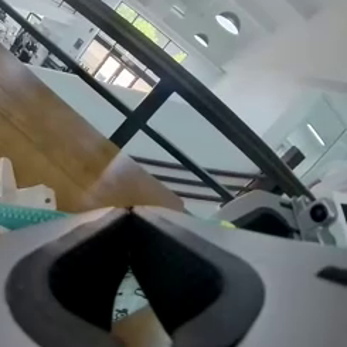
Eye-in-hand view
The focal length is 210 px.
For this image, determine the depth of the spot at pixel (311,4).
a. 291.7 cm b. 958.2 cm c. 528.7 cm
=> a
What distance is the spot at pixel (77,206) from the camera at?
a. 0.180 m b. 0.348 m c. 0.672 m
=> b
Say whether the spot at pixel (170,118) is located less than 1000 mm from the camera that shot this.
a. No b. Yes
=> a
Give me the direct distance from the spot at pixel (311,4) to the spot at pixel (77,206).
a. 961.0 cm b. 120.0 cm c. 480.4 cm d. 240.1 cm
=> c
